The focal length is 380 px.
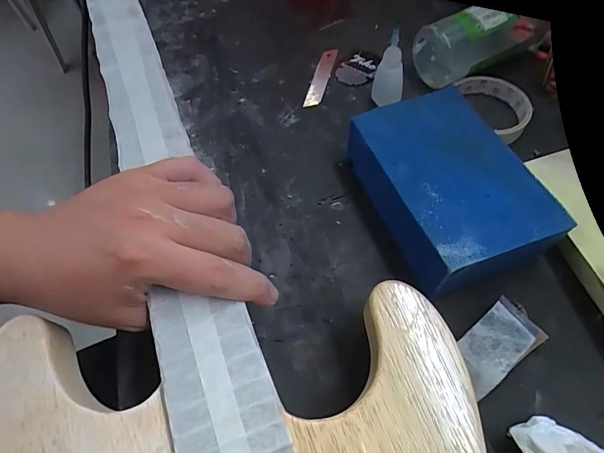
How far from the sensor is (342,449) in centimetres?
20.6

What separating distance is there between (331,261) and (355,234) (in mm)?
34

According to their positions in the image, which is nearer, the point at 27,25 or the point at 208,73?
the point at 208,73

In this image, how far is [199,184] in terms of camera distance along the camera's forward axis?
0.248 metres

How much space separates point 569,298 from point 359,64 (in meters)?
0.321

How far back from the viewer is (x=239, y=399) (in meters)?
0.210

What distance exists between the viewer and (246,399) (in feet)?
0.689

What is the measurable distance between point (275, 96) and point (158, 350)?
0.307 m

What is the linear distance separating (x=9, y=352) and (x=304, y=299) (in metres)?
0.195

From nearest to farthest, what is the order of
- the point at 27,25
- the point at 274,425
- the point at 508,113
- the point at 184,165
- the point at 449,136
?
the point at 274,425
the point at 184,165
the point at 449,136
the point at 508,113
the point at 27,25

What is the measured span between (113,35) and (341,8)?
305mm

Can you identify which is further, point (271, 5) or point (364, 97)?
point (271, 5)

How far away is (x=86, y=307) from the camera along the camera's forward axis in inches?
9.11

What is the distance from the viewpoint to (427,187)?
0.290 m

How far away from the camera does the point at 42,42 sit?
1.816 meters

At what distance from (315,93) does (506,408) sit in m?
0.345

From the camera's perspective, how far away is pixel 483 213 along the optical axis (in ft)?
0.914

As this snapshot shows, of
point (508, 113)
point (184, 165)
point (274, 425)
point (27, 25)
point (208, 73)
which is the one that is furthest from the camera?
point (27, 25)

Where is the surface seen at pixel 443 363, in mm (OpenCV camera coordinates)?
(83, 80, 225)

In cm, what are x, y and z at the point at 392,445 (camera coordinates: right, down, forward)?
(4.9, 11.7, 20.5)

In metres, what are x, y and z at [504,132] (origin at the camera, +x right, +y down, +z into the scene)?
(0.192, -0.089, 0.365)

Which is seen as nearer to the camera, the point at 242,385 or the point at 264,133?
the point at 242,385

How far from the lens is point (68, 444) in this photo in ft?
0.681
